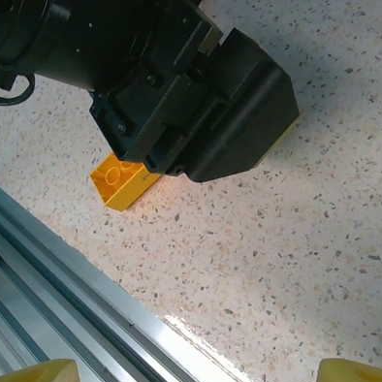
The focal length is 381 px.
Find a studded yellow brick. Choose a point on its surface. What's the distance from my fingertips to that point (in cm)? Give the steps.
Where the fingertips would meet: at (196, 377), depth: about 9.3 cm
Studded yellow brick: at (120, 180), depth: about 26.4 cm
Ahead = object depth - fingertip depth = 26.4 - 9.3 = 17.1 cm
Right of the fingertips: about -5.1 cm
Down from the fingertips: about -7.3 cm
Straight-line distance = sqrt(ahead^2 + right^2 + down^2) = sqrt(17.1^2 + (-5.1)^2 + (-7.3)^2) = 19.3 cm
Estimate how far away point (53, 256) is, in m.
0.315
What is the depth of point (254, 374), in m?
0.211
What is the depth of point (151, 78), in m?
0.140
